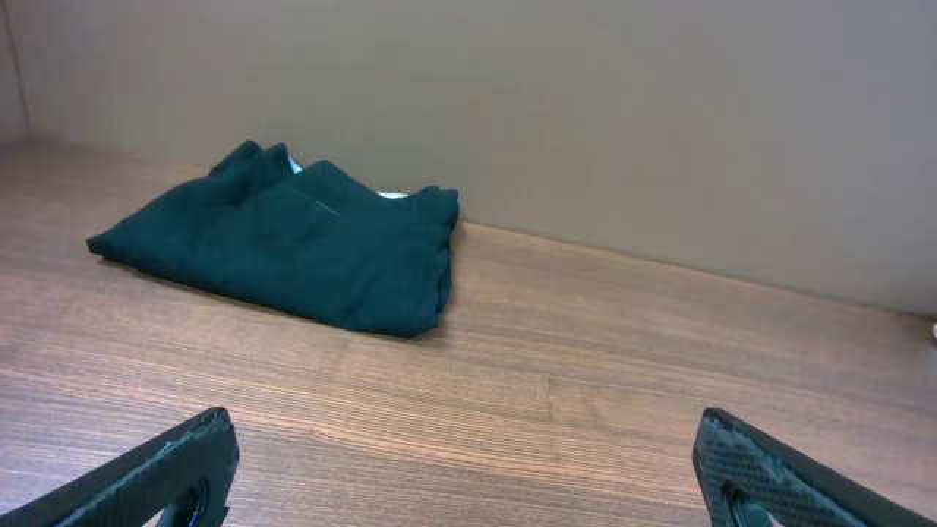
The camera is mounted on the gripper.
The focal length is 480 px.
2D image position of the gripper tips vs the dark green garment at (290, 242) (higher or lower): Lower
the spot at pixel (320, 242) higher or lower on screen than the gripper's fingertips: Higher
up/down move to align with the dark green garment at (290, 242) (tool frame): Down 9.9 cm
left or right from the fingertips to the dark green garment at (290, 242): Left
